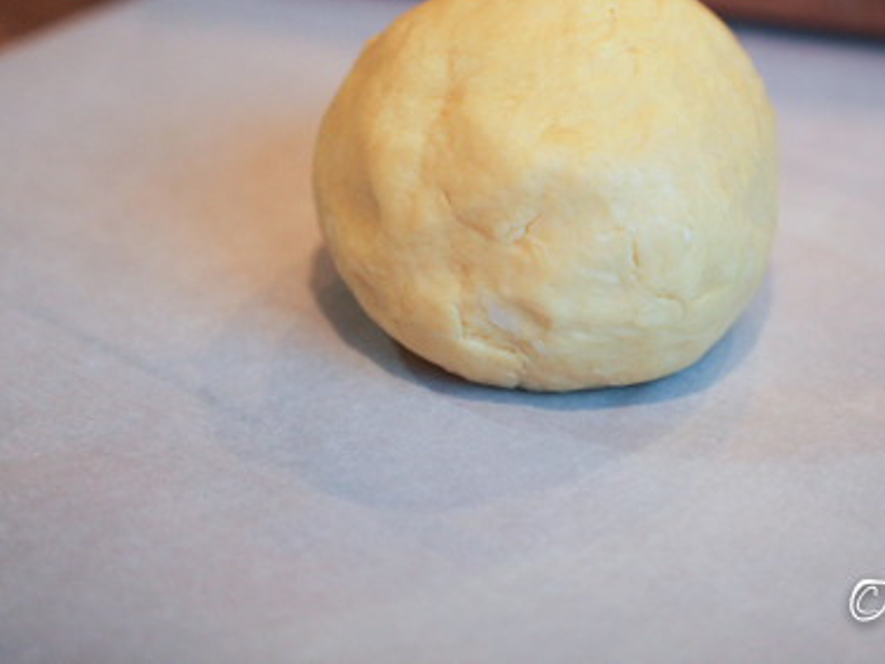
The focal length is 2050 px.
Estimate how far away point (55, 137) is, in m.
0.487
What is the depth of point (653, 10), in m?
0.415
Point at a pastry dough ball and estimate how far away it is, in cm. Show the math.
Position in the image: (552, 177)
Opposite edges: (313, 186), (773, 172)
Size in the image = sqrt((773 - 313)**2 + (186 - 172)**2) = 460 px
True size ~ 9.0 cm
Distance = focal length * true size / size in the image = 2050 * 9.0 / 460 = 40.1 cm
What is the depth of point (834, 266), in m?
0.454
